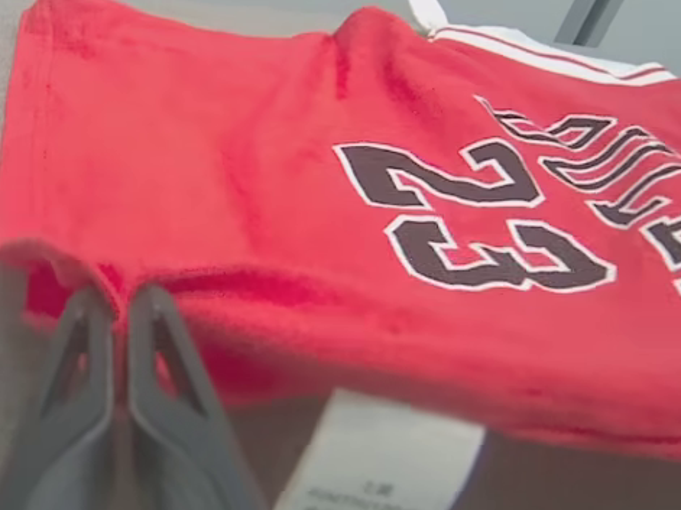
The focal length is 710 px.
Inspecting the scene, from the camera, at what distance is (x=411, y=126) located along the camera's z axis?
1.123ft

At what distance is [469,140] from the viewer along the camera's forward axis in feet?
1.11

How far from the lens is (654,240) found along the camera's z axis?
31.1 centimetres

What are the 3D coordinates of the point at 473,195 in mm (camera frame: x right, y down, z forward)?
(51, -23, 309)

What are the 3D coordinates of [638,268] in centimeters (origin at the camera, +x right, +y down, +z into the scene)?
(10.5, 0.5, 29.7)

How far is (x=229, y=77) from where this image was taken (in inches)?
13.12

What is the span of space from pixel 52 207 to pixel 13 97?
0.249 ft

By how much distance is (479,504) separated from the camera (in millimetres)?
210

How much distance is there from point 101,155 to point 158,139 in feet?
0.09

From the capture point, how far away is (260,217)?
0.844 ft

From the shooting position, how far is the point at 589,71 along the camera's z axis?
457mm

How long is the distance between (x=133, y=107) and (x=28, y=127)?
50 mm

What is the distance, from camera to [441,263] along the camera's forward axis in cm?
26.6

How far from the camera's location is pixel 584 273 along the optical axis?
287 millimetres

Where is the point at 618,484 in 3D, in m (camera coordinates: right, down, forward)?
(0.078, 0.067, 0.233)

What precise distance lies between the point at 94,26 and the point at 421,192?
0.569 ft

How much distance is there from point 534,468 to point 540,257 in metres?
0.09

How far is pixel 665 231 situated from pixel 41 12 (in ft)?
0.94
